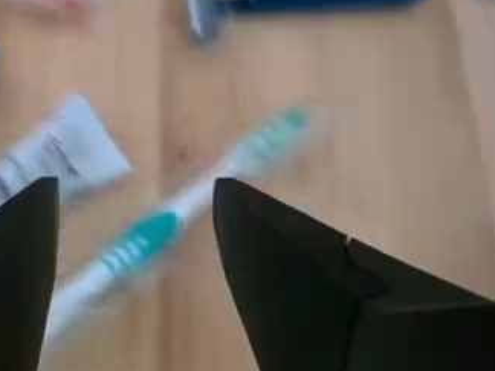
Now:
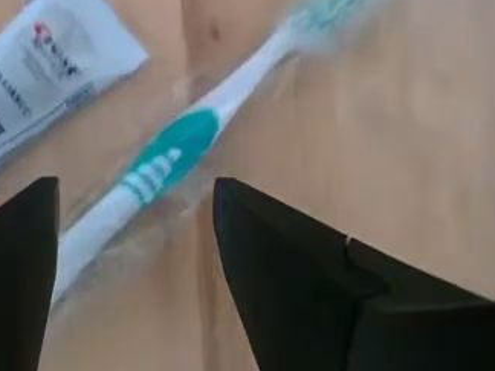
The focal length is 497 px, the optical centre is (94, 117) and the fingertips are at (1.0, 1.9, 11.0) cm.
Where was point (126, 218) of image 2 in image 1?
[102, 286]
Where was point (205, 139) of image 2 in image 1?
[168, 233]
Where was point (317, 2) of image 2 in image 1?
[261, 140]
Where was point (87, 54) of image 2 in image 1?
[86, 161]
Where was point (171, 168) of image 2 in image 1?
[140, 252]
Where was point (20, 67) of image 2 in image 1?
[35, 166]
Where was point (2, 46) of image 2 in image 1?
[24, 150]
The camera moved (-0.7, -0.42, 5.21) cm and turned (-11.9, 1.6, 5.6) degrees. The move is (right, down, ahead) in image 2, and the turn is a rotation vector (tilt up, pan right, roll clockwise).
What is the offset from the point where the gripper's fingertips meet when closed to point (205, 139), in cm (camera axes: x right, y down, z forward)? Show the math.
In image 1: (168, 233)
Lens distortion: small
With the camera's turn undone = (168, 233) rotated by (11.9, -1.6, -5.6) degrees = (158, 121)
Disparity in x = 158 - 205 = -47 px
Pixels from centre = 158 - 94 = 64 px
Depth = (focal length × move right - pixels from centre × move ahead) / disparity = (497 × (-0.7) - 64 × 5.21) / (-47) = (-347.9 - 333.44) / (-47) = -681.34 / (-47) = 14.5 cm
Right of the camera = (x - centre x) × depth / focal length = (205 - 94) × 14.5 / 497 = 3.2 cm
Down from the camera = (y - centre y) × depth / focal length = (139 - 117) × 14.5 / 497 = 0.6 cm
Offset = (right, down, depth) - fingertips = (3.2, 0.6, 14.5) - (1.0, 1.9, 11.0) = (2.2, -1.3, 3.5) cm
Between the fingers? no
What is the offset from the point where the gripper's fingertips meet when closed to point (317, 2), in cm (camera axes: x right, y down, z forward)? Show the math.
In image 1: (261, 140)
Lens distortion: small
With the camera's turn undone = (261, 140) rotated by (11.9, -1.6, -5.6) degrees = (244, 20)
Disparity in x = 244 - 317 = -73 px
Pixels from centre = 244 - 94 = 150 px
Depth = (focal length × move right - pixels from centre × move ahead) / disparity = (497 × (-0.7) - 150 × 5.21) / (-73) = (-347.9 - 781.5) / (-73) = -1129.4 / (-73) = 15.5 cm
Right of the camera = (x - centre x) × depth / focal length = (317 - 94) × 15.5 / 497 = 7.0 cm
Down from the camera = (y - centre y) × depth / focal length = (2 - 117) × 15.5 / 497 = -3.6 cm
Offset = (right, down, depth) - fingertips = (7.0, -3.6, 15.5) - (1.0, 1.9, 11.0) = (6.0, -5.5, 4.5) cm
Between the fingers? no
